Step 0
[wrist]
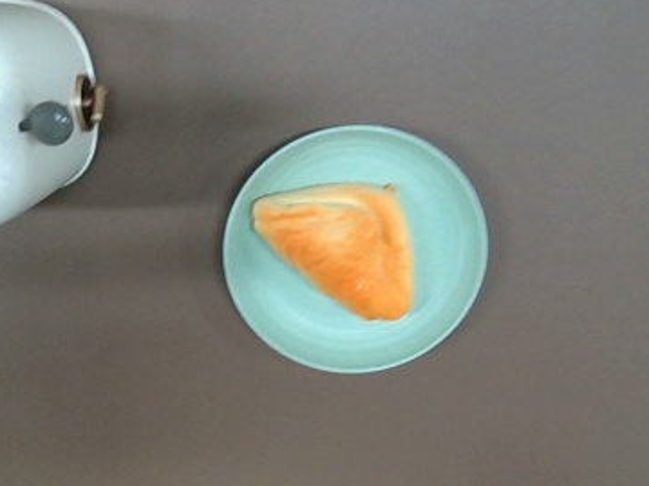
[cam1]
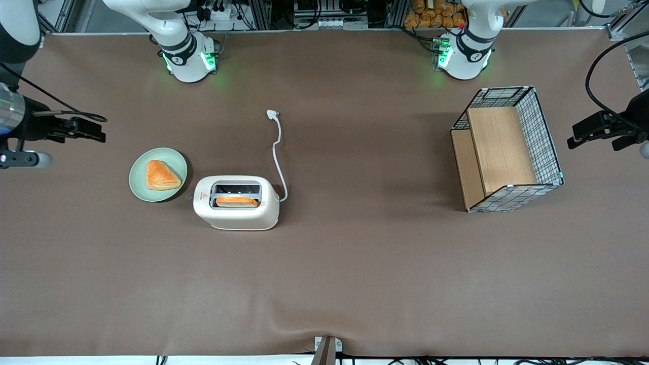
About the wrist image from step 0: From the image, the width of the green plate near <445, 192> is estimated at 203 millimetres.
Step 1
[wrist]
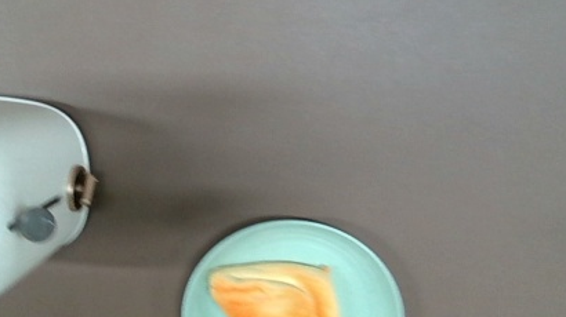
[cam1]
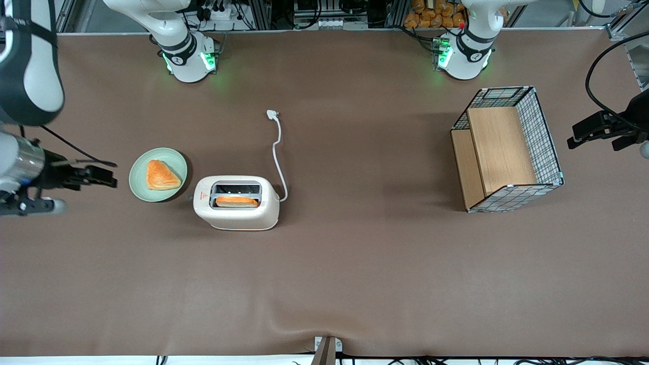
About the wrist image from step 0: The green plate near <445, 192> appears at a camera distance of 527 millimetres.
